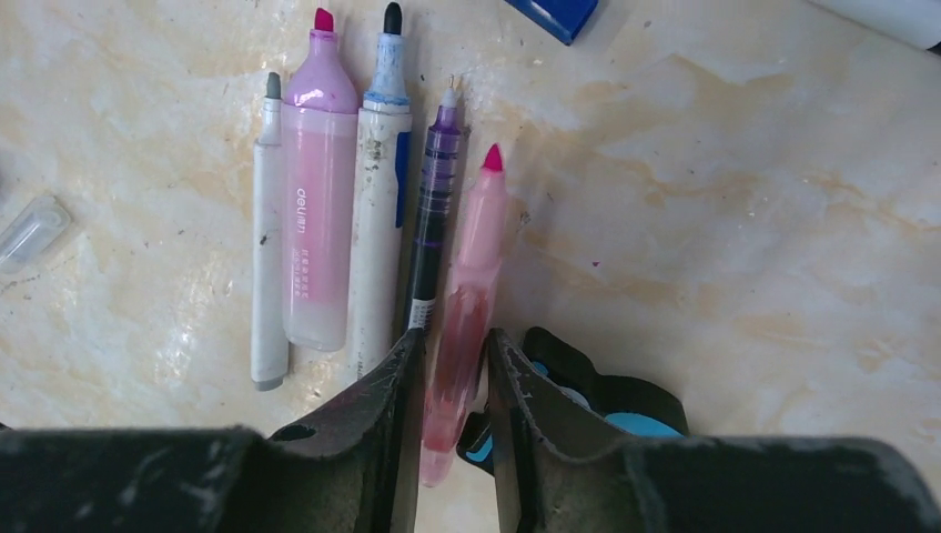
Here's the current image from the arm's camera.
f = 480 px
**Which is closer to your fingertips, the pink highlighter at [472, 285] or the pen at [383, 133]?**
the pink highlighter

